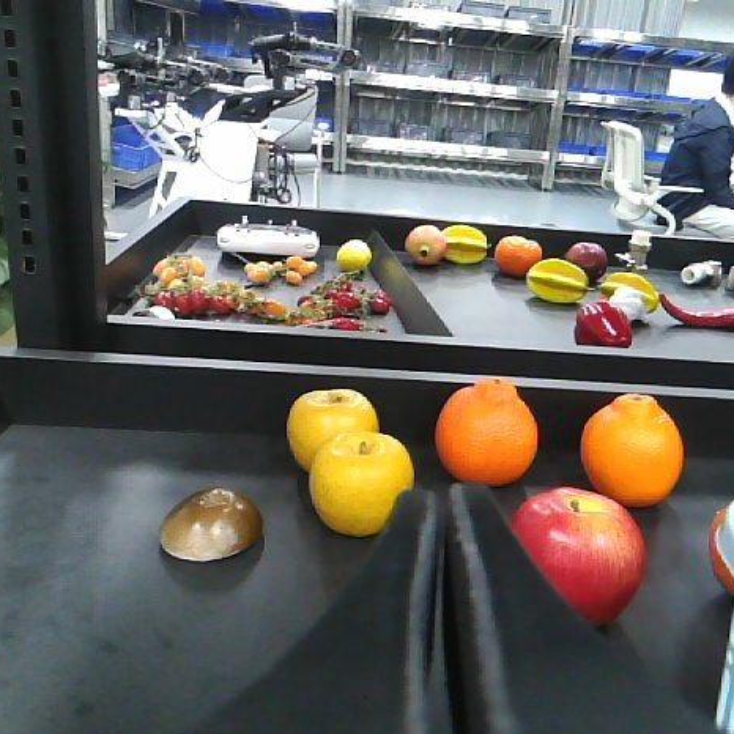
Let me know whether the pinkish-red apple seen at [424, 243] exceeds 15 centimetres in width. nope
